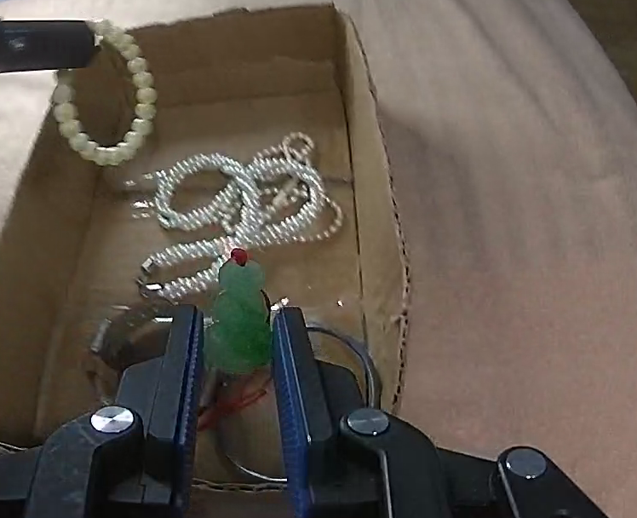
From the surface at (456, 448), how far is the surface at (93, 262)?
210 mm

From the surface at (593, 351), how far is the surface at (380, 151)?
143 mm

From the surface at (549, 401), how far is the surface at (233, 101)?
262 mm

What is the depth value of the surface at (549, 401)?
219 mm

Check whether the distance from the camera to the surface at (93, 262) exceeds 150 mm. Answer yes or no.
Yes

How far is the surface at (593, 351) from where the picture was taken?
229 mm

